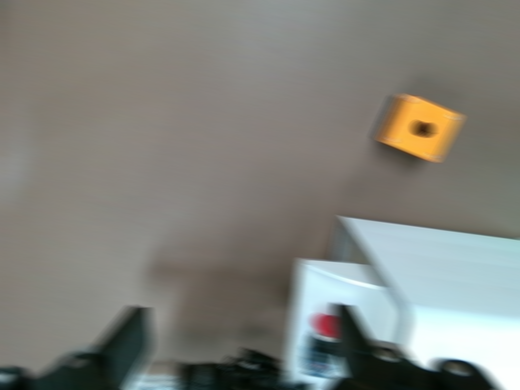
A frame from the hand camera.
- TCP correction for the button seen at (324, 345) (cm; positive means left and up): (-9.3, -15.8)
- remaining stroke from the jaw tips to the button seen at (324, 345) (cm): 21.8
